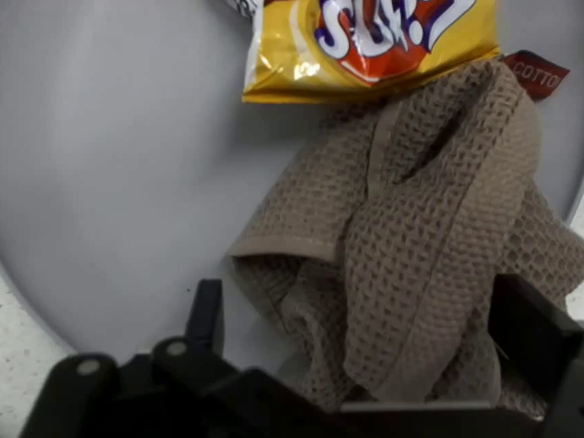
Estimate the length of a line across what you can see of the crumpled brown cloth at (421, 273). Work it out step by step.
Physical span ≈ 12.5 cm
Edges: (283, 333), (556, 217)
Apparent span = √((556 - 283)² + (333 - 217)²) = 297 px
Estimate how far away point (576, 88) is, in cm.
21.8
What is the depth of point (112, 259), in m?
0.218
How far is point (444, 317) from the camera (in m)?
0.159
